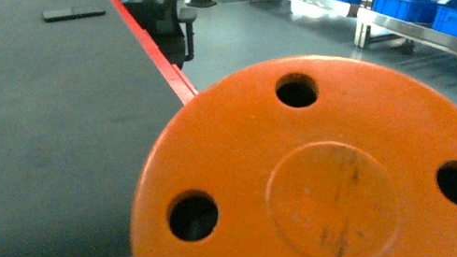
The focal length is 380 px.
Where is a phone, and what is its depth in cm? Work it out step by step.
Position in the image: (81, 11)
Edges: (43, 17), (102, 9)
Apparent span = sqrt((102 - 43)**2 + (17 - 9)**2) = 60 px
True span ~ 16.6 cm
Depth = focal length * true span / apparent span = 380 * 16.6 / 60 = 105.1 cm
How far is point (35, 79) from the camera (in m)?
0.712
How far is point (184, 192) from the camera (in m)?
0.076
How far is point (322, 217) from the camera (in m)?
0.070
